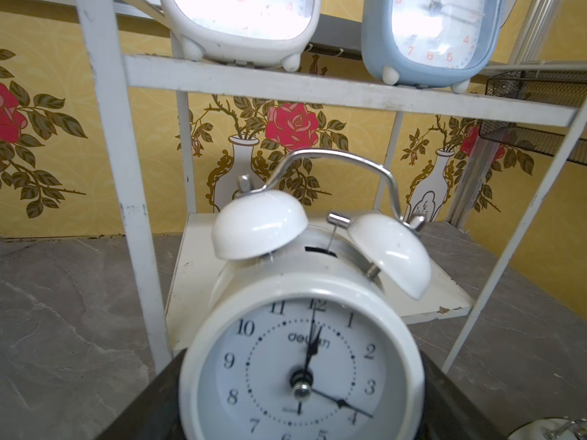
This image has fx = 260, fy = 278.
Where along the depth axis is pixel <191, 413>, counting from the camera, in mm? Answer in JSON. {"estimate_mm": 71}
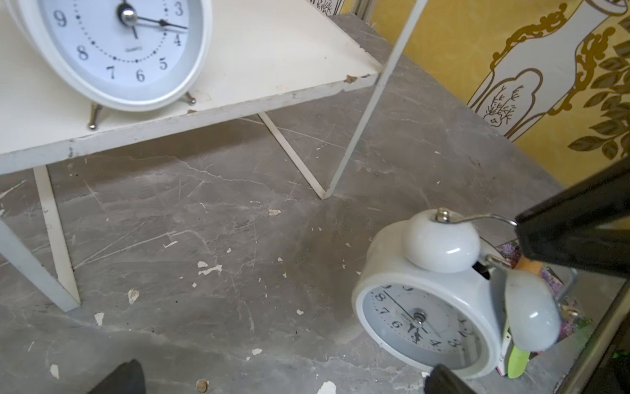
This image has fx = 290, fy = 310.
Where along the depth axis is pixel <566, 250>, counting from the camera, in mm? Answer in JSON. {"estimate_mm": 124}
